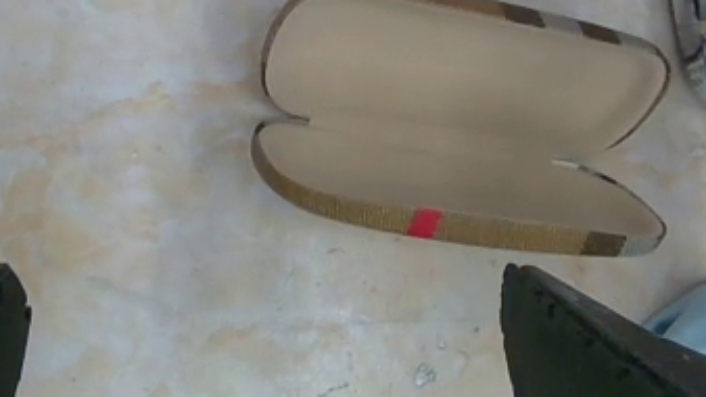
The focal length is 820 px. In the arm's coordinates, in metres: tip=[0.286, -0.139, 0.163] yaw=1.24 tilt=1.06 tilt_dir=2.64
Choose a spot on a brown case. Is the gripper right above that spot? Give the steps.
Brown case: pixel (445, 109)
Spot straight below the gripper: (149, 304)
Offset right in the image ~ 0.116 m
Offset up in the image ~ 0.077 m
Image right, in the arm's axes = (cos(yaw), sin(yaw)) = (cos(1.24), sin(1.24)) = (0.325, 0.946)
Image up, in the arm's axes = (-sin(yaw), cos(yaw)) = (-0.946, 0.325)
Move = offset right * image right + offset up * image up = 0.116 * (0.325, 0.946) + 0.077 * (-0.946, 0.325) = (-0.035, 0.135) m
Goal = tip + move = (0.286, -0.139) + (-0.035, 0.135) = (0.251, -0.004) m
Distance to move = sqrt((-0.035)**2 + 0.135**2) = 0.139 m
Lined up (within 0.02 m)? 0.139 >= 0.02, so no
